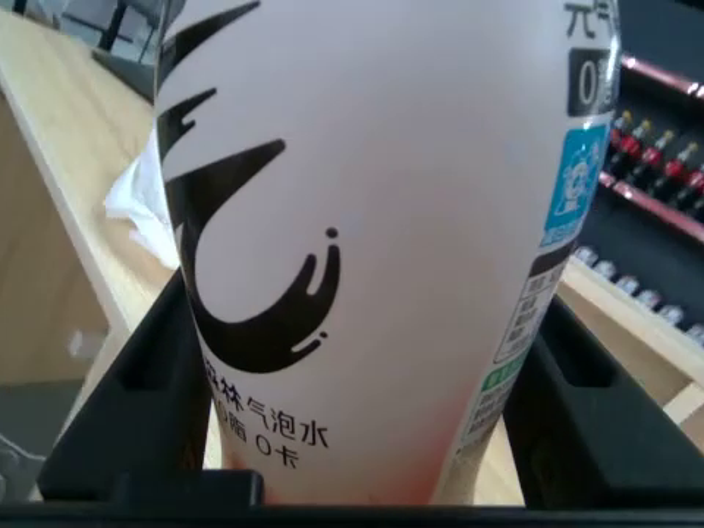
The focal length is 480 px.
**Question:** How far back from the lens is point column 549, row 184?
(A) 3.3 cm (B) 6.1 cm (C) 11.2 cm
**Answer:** (B)

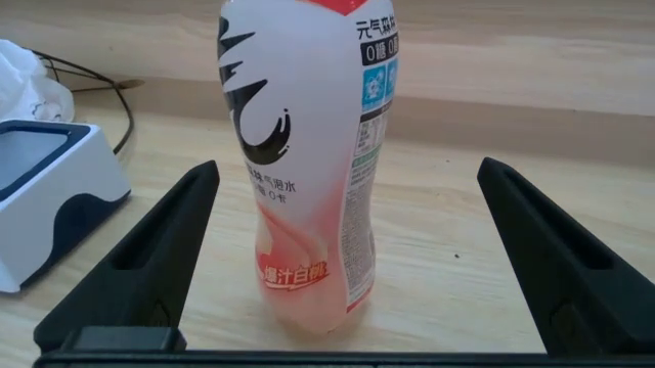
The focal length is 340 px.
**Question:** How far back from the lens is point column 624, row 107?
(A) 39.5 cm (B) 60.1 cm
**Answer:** (A)

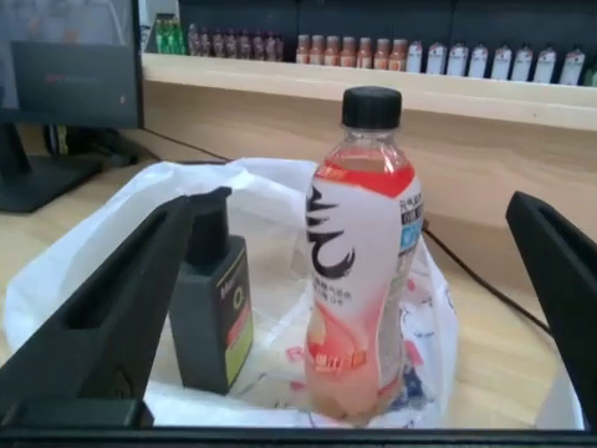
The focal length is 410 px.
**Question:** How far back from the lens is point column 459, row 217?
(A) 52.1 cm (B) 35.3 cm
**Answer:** (A)

